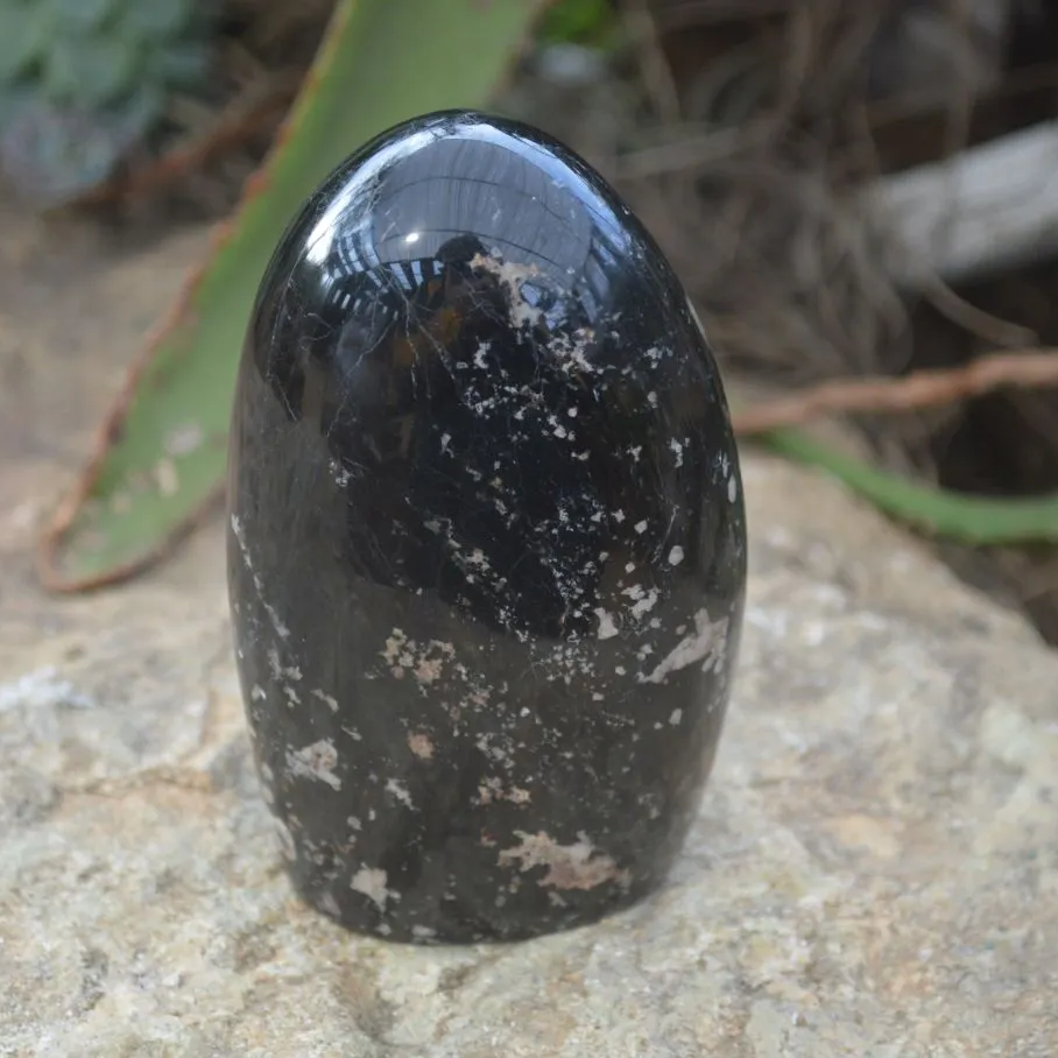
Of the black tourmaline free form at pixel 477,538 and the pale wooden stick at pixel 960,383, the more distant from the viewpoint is the pale wooden stick.
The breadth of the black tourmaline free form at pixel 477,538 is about 7 cm.
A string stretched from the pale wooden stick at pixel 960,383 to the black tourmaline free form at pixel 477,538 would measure 18 cm.
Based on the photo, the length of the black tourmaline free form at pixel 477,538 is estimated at 12 cm.
